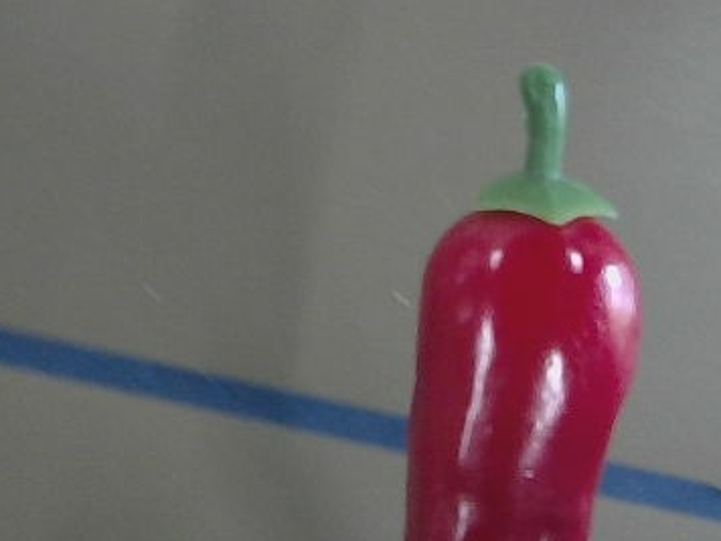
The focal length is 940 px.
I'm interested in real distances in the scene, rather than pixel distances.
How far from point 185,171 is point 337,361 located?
0.072 metres

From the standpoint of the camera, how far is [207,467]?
10.69 inches

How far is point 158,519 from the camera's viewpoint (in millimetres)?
269

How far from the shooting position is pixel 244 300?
0.277m

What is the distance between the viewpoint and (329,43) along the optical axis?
287 mm

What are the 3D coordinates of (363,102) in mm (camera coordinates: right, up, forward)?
(1, 51, 286)

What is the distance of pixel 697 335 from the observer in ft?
0.941

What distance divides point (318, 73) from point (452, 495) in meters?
0.175

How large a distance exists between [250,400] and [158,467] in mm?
30

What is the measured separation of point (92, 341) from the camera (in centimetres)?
27.3

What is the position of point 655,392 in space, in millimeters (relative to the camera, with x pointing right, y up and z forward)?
(89, -37, 283)

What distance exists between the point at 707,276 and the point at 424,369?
0.174 metres

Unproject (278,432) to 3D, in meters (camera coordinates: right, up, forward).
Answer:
(-0.023, -0.046, 0.274)

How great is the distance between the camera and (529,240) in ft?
0.466

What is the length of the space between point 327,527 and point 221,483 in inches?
1.26

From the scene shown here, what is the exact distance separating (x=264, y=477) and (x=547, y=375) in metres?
0.152

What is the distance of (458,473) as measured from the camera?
13.9cm

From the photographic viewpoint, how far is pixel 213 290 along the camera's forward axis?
27.7 centimetres
